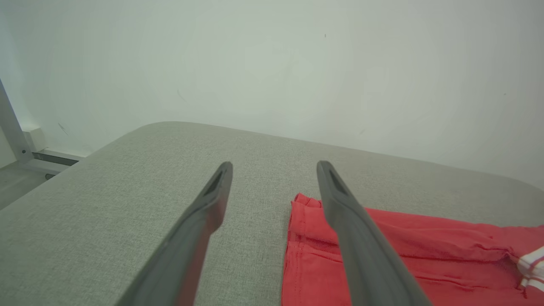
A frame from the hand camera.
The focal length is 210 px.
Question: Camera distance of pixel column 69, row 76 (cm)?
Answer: About 61.9 cm from the camera.

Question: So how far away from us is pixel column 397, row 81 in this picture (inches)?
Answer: About 22.9 in.

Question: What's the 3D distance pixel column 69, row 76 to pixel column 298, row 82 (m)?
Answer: They're about 0.725 m apart.

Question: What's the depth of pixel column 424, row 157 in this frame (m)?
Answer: 0.679 m.

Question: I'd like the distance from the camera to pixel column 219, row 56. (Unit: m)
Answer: Roughly 0.581 m.

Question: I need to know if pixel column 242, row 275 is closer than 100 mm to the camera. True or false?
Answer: false

